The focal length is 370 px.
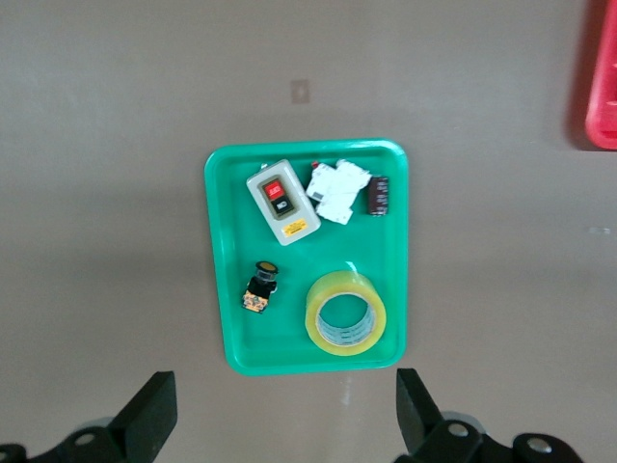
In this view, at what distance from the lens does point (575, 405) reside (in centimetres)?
61.5

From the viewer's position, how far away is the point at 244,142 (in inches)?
19.51

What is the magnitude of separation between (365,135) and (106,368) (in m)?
0.522

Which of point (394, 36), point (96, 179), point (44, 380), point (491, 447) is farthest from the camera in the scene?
point (44, 380)

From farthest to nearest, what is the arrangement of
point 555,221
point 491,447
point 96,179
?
1. point 555,221
2. point 96,179
3. point 491,447

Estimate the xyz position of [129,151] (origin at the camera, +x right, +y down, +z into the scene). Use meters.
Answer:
(-0.242, -0.111, 0.494)

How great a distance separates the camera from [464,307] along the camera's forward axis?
565 millimetres

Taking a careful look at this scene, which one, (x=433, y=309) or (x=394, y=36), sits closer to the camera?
(x=394, y=36)

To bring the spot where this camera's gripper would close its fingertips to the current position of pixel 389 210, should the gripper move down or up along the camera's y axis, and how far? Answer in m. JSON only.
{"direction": "up", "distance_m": 0.096}

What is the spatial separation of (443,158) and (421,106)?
7.6cm

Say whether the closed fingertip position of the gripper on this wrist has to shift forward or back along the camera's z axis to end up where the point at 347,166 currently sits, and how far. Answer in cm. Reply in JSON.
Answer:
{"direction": "forward", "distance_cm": 31.0}

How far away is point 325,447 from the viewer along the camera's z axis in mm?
620

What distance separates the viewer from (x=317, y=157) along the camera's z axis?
494mm

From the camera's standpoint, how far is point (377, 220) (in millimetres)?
526

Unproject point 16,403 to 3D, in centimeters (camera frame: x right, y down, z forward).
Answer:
(-46.2, 26.3, 58.3)

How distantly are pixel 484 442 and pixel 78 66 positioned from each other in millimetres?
569

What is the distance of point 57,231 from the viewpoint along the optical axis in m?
0.518

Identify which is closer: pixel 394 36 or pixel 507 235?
pixel 394 36

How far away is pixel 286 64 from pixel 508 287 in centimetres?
45.0

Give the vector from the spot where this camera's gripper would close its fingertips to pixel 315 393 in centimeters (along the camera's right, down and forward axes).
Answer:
(1.7, 18.9, 43.0)

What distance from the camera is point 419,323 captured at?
0.570 meters

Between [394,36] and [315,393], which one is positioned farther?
[315,393]

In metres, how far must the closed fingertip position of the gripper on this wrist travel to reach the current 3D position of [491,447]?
0.086

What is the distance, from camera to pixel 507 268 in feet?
1.808

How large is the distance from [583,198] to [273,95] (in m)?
0.458

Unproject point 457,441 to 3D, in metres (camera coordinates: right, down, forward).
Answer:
(0.039, 0.055, 0.098)

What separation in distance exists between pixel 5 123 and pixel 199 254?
29.7cm
